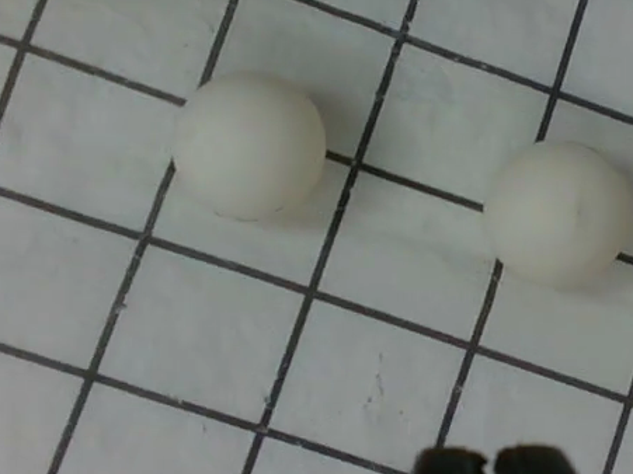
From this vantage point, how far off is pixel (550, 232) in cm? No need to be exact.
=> Maybe 34 cm.
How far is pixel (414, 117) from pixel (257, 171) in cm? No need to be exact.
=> Straight line: 6 cm.
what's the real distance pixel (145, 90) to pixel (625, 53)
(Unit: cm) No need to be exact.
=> My estimate is 14 cm.
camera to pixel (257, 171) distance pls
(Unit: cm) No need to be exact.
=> Depth: 34 cm.
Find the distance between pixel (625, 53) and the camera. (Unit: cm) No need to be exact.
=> The depth is 37 cm.
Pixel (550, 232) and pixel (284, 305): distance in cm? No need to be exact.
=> roughly 8 cm
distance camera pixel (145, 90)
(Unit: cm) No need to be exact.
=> That's 36 cm.
